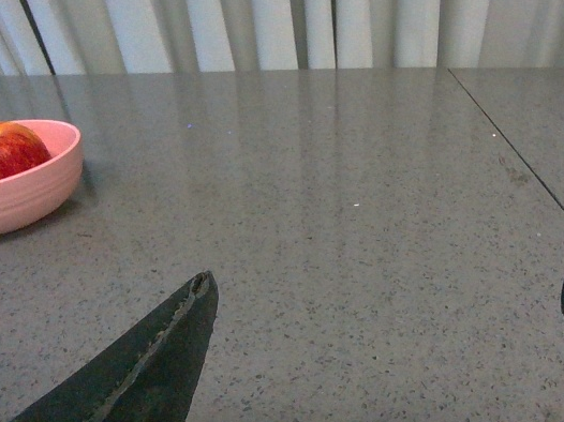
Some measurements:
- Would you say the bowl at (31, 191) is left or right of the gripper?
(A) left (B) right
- A
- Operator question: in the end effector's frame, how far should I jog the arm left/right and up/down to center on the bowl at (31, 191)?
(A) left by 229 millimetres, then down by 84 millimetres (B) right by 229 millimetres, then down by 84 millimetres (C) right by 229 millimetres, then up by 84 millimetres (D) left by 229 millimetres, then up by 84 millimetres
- A
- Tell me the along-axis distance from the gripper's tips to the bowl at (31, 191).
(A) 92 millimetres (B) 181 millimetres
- B
